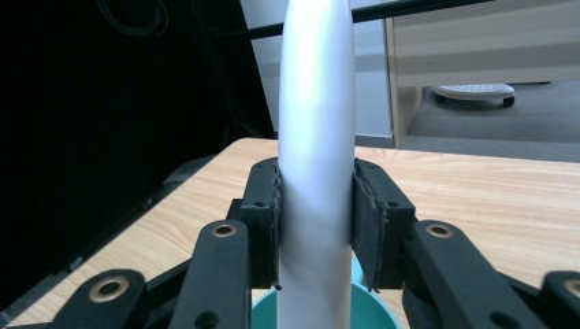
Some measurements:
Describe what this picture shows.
A black gripper holds a smooth, upright white object in front of a round teal item, with a light wood-grain tabletop behind.
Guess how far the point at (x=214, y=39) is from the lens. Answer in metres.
Roughly 1.288 m.
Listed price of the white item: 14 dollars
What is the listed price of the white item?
14 dollars
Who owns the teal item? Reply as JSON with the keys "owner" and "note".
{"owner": null, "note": "The photo can't show who owns the teal item."}
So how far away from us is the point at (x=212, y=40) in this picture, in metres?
Depth: 1.285 m.
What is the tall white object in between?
The two black gripper jaws
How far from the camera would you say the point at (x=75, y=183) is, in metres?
Looks like 0.967 m.
